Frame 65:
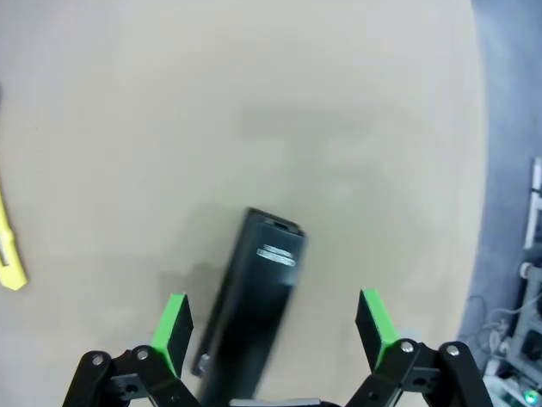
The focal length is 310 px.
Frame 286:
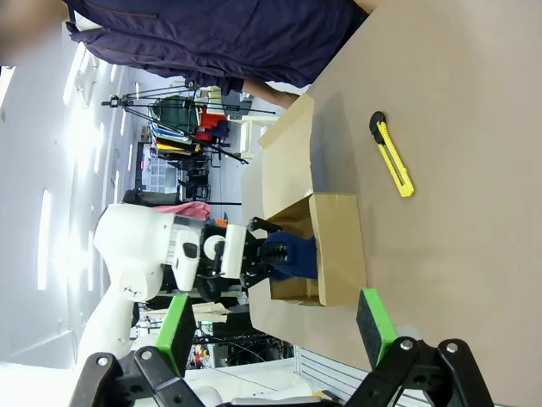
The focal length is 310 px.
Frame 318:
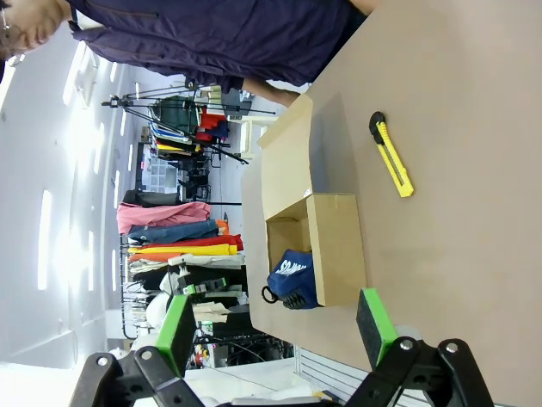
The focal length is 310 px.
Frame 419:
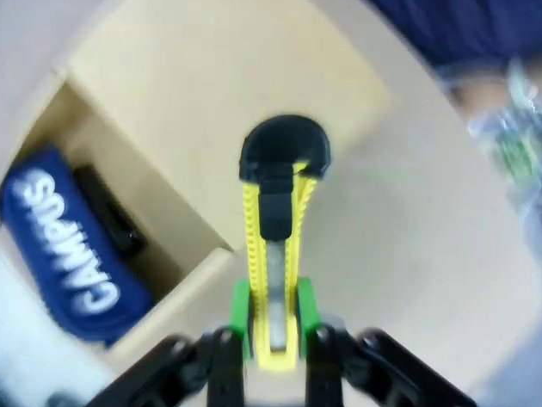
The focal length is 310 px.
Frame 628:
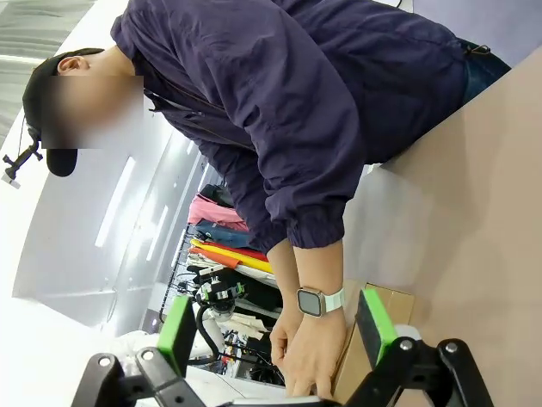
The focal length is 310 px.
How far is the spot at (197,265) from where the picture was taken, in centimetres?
209.4 cm
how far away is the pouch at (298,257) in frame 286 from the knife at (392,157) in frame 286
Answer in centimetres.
20.8 cm
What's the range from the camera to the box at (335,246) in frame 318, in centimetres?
48.5 cm
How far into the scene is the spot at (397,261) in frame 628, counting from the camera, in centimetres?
48.9 cm
